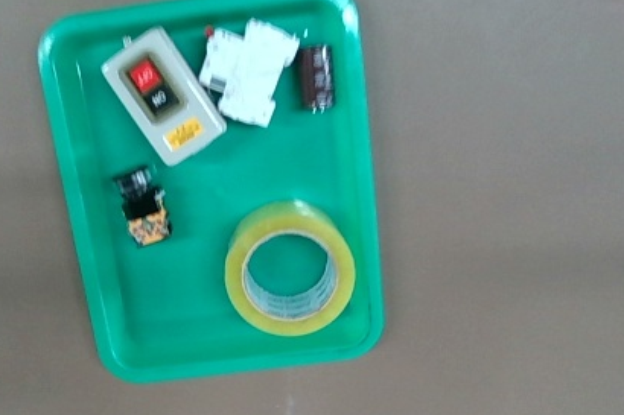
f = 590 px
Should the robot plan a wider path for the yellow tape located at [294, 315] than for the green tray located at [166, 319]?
no

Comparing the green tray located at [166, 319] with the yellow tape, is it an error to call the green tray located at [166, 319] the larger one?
no

